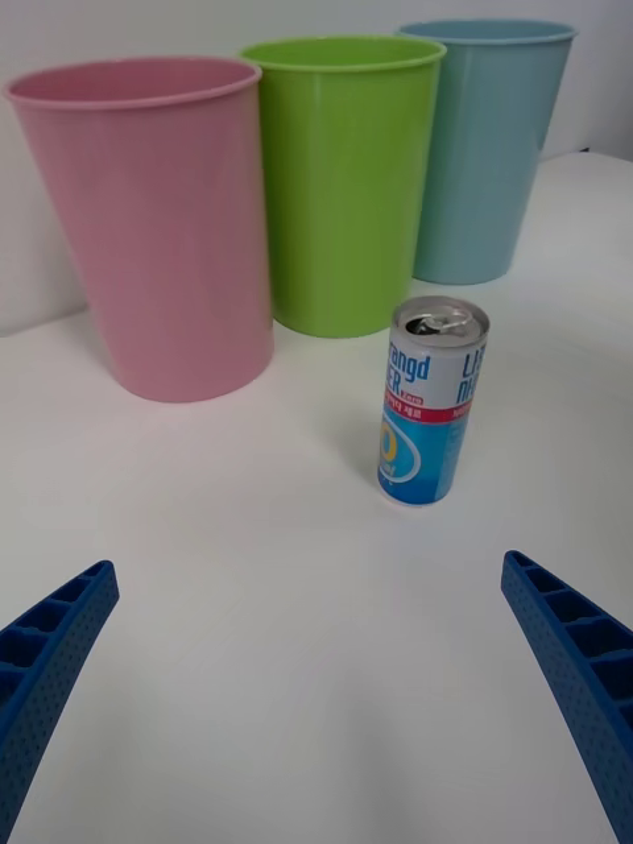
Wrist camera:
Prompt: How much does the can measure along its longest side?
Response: ~13.5 cm.

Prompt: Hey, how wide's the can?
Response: ~5.0 cm.

